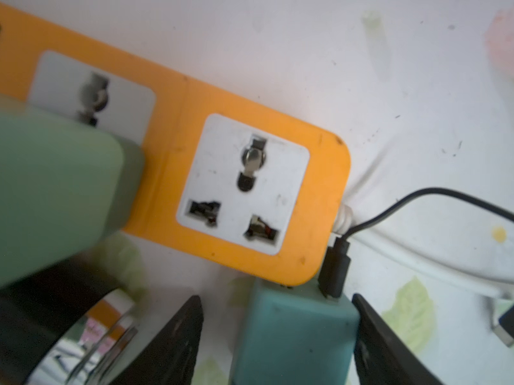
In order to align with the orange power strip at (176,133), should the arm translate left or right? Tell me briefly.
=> Left, as far as I can tell.
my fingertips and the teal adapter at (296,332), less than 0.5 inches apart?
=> no
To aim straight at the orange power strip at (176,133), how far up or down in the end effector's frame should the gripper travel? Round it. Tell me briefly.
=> Estimate: 3 inches up.
